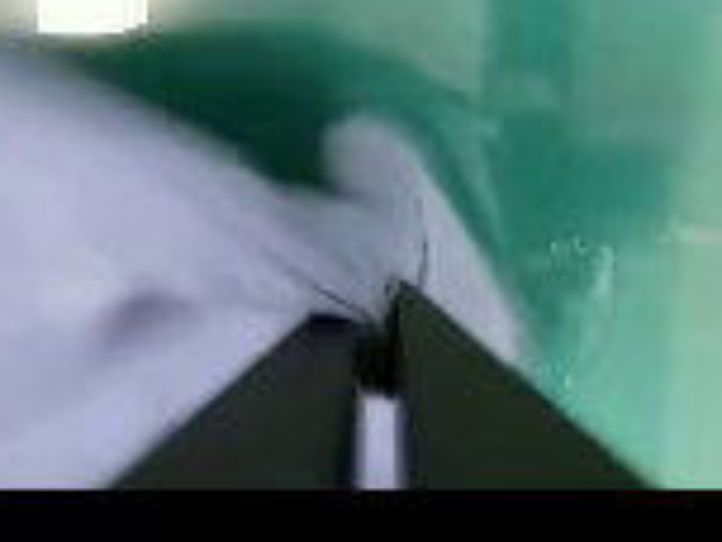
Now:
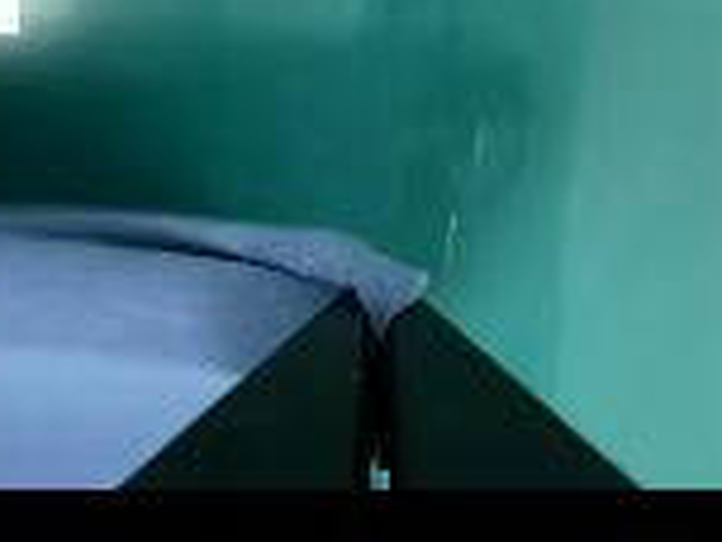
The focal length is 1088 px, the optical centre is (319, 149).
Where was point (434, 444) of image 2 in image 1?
on the gripper
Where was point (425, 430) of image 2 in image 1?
on the gripper
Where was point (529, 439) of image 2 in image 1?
on the gripper
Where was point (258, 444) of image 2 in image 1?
on the gripper
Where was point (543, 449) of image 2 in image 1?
on the gripper
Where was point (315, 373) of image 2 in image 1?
on the gripper
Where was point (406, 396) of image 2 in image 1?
on the gripper
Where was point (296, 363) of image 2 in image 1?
on the gripper
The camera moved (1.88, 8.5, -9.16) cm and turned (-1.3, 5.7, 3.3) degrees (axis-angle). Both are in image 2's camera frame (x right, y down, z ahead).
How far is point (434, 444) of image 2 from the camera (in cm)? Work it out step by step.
In image 1: it moves with the camera, so can't triangulate
Depth by eye ~ 11.6 cm
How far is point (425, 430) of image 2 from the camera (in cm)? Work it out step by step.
In image 1: it moves with the camera, so can't triangulate
Depth by eye ~ 12.0 cm
